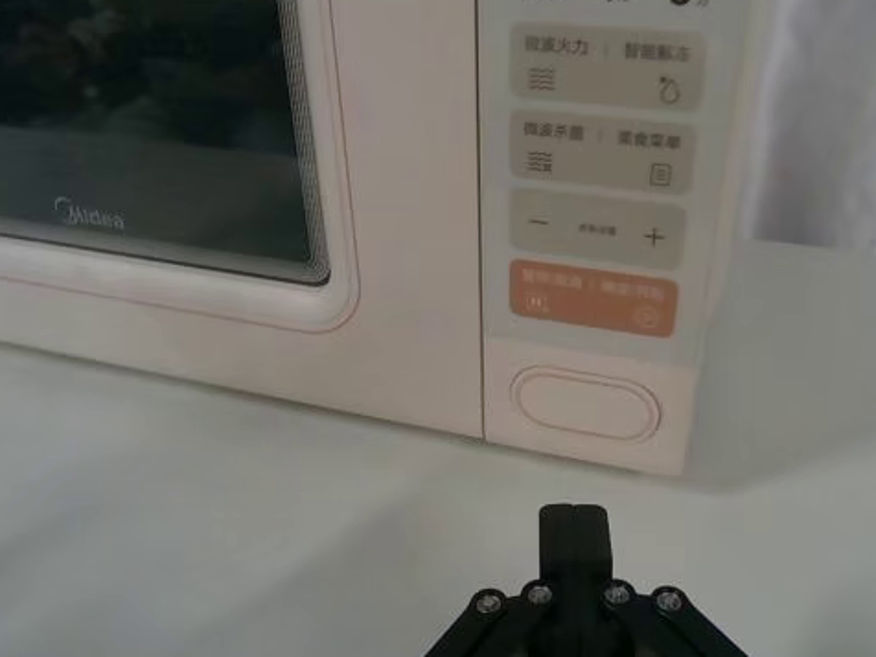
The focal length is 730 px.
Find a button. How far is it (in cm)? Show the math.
Location: (560, 398)
Endpoints: (511, 391), (660, 417)
Size in the image = √((660 − 511)² + (417 − 391)²) = 151 px
Actual size ≈ 5.7 cm
Depth = focal length × actual size ÷ size in the image = 730 × 5.7 ÷ 151 = 27.6 cm
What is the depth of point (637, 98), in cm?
21.7
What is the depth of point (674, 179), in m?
0.226
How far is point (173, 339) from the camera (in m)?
0.319
